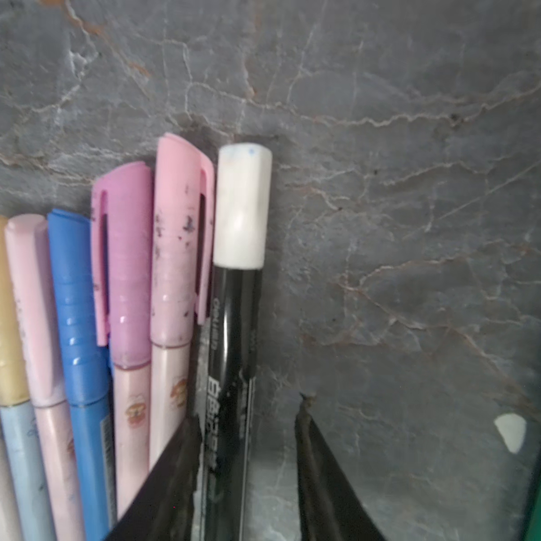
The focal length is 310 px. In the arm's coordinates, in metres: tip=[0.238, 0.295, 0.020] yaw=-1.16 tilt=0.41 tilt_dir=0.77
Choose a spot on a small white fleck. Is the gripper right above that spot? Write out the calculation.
Small white fleck: pixel (508, 423)
Where the gripper would land: (241, 434)
Gap right in the image ~ 0.081 m
Gap up in the image ~ 0.002 m
Image right, in the arm's axes = (cos(yaw), sin(yaw)) = (cos(-1.16), sin(-1.16)) = (0.399, -0.917)
Image up, in the arm's axes = (-sin(yaw), cos(yaw)) = (0.917, 0.399)
Move = gap right * image right + gap up * image up = 0.081 * (0.399, -0.917) + 0.002 * (0.917, 0.399) = (0.034, -0.073) m
Target = tip + move = (0.238, 0.295) + (0.034, -0.073) = (0.272, 0.222) m
Length of the move = sqrt(0.034**2 + (-0.073)**2) = 0.081 m
Lined up (within 0.02 m)? 0.081 >= 0.02, so no
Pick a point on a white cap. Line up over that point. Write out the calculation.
White cap: pixel (244, 170)
Where the gripper would land: (241, 434)
Gap right in the image ~ 0.001 m
Gap up in the image ~ 0.074 m
Image right, in the arm's axes = (cos(yaw), sin(yaw)) = (cos(-1.16), sin(-1.16)) = (0.399, -0.917)
Image up, in the arm's axes = (-sin(yaw), cos(yaw)) = (0.917, 0.399)
Move = gap right * image right + gap up * image up = 0.001 * (0.399, -0.917) + 0.074 * (0.917, 0.399) = (0.068, 0.029) m
Target = tip + move = (0.238, 0.295) + (0.068, 0.029) = (0.306, 0.324) m
Length of the move = sqrt(0.068**2 + 0.029**2) = 0.074 m
Already lined up (within 0.02 m)? 0.074 >= 0.02, so no
